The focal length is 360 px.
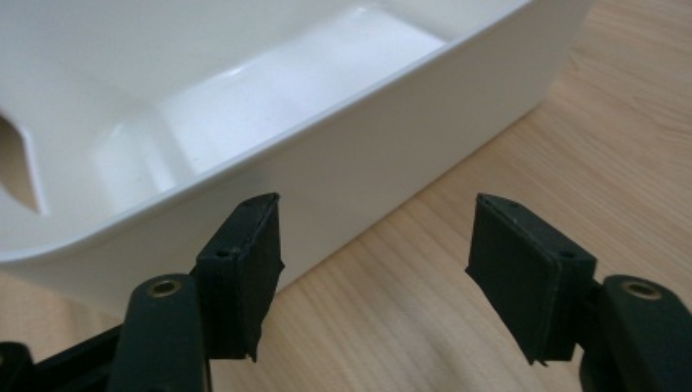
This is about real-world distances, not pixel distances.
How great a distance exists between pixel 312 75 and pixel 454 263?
0.562 ft

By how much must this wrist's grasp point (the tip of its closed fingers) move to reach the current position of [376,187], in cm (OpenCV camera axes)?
(0.5, -1.2, 4.5)

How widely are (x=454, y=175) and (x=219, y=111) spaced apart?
0.540 feet

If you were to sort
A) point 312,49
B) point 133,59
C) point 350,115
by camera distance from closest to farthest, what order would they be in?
point 350,115, point 133,59, point 312,49

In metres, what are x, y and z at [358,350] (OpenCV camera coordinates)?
(0.006, 0.063, 0.144)

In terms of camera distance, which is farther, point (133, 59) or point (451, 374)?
point (133, 59)

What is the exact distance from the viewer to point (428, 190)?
0.188 m

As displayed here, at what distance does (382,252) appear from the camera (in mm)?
169

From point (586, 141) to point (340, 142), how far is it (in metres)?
0.163

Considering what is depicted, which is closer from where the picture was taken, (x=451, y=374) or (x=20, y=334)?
(x=451, y=374)

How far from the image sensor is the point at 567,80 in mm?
227

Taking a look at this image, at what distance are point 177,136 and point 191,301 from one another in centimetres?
20.2

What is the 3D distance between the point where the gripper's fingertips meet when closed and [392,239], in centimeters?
6.3

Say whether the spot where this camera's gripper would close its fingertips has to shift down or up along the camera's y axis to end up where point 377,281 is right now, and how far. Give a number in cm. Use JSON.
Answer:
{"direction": "down", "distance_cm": 3.0}

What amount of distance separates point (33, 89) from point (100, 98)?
36 millimetres

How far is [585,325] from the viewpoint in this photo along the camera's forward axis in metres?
0.068

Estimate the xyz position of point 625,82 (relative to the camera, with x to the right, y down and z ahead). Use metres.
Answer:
(0.177, -0.072, 0.221)

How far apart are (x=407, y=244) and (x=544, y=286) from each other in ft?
0.326

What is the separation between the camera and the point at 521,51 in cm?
16.7

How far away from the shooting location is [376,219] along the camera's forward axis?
0.175m

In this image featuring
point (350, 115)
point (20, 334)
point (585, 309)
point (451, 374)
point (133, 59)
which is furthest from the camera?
point (133, 59)

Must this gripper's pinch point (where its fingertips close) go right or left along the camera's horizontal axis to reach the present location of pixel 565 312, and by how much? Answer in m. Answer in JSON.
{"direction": "right", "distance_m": 0.035}

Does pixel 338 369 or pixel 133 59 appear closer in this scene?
pixel 338 369

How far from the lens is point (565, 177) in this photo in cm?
18.4

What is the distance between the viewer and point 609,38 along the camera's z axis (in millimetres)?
249

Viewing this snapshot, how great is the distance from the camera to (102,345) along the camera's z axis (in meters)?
0.063

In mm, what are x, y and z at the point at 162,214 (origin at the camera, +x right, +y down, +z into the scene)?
(-43, 4, 84)
